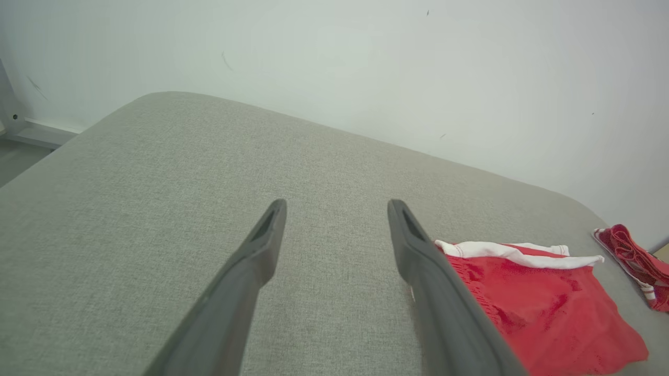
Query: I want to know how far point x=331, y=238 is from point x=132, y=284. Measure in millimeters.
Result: They're about 165 mm apart.
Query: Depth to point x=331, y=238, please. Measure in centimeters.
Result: Close to 25.6 cm.
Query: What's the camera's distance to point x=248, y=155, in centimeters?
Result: Approximately 32.3 cm.
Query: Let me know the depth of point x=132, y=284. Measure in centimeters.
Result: Approximately 17.8 cm.
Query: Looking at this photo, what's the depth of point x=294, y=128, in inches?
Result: Its depth is about 16.7 in.
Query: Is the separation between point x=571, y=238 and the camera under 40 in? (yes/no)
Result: Yes.
